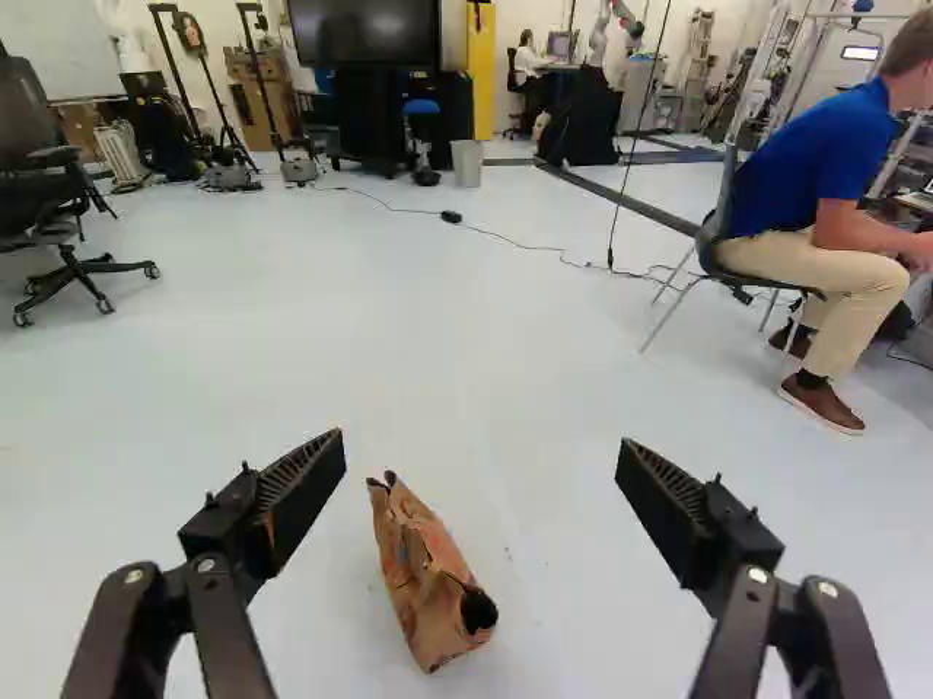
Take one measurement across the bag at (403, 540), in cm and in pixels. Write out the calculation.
True size: about 35.1 cm
Endpoints: (370, 480), (466, 651)
Size in pixels = sqrt((466 - 370)^2 + (651 - 480)^2) = 196 px
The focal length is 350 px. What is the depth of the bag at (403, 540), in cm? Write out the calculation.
Distance from the camera = focal length * true size / size in pixels = 350 * 35.1 / 196 = 62.7 cm
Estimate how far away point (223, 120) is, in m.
3.477
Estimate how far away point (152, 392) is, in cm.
134.6
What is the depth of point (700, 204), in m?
3.444
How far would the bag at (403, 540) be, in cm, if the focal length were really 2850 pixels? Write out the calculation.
Distance from the camera = focal length * true size / size in pixels = 2850 * 35.1 / 196 = 510.4 cm
